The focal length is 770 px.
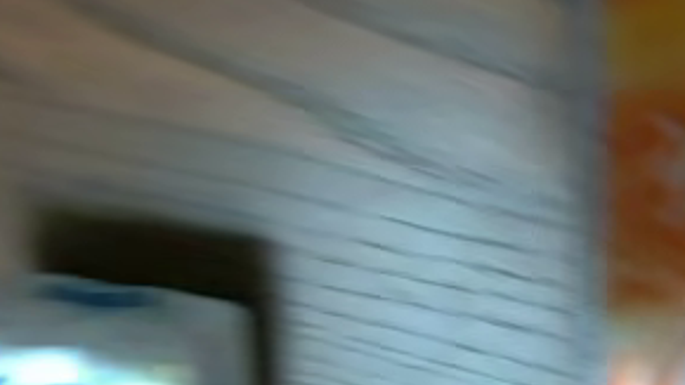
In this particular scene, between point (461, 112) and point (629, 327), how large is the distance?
4.5cm

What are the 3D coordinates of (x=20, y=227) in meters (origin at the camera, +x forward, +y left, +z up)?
(0.165, 0.064, -0.007)

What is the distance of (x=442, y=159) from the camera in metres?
0.127

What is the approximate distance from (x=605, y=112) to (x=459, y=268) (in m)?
0.055

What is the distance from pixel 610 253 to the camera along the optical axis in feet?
0.302

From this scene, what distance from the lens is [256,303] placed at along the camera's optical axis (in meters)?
0.152

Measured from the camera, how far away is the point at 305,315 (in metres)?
0.149

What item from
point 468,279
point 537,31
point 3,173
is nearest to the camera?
point 537,31

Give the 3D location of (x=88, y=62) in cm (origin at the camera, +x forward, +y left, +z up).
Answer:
(14.4, 4.4, 2.3)

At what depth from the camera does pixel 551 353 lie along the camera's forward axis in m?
0.134

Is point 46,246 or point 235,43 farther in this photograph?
point 46,246

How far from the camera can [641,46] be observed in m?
0.081

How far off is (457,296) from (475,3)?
52mm

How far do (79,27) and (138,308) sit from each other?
2.00 inches

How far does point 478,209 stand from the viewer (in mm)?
128

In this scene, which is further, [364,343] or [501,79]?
[364,343]

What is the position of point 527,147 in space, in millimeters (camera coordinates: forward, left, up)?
(121, -30, 7)

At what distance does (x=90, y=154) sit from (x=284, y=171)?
3.9 centimetres

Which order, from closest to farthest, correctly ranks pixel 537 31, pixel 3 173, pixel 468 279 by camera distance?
1. pixel 537 31
2. pixel 468 279
3. pixel 3 173

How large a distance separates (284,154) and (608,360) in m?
0.066

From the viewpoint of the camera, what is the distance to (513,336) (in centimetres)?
13.6

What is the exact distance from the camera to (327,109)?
13.1cm
